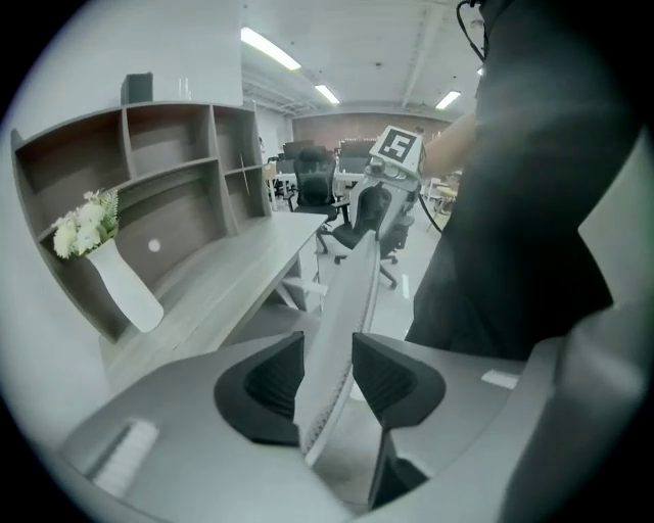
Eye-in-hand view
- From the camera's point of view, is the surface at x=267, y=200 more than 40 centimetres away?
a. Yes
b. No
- a. Yes
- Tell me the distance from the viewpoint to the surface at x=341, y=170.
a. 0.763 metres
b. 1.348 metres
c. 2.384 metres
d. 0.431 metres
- c. 2.384 metres
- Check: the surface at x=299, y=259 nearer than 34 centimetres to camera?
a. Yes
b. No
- b. No
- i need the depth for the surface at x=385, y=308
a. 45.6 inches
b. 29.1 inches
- a. 45.6 inches
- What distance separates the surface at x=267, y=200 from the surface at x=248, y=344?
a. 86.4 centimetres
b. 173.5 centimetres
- a. 86.4 centimetres
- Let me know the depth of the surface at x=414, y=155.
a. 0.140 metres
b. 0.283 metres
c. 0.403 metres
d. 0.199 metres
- d. 0.199 metres
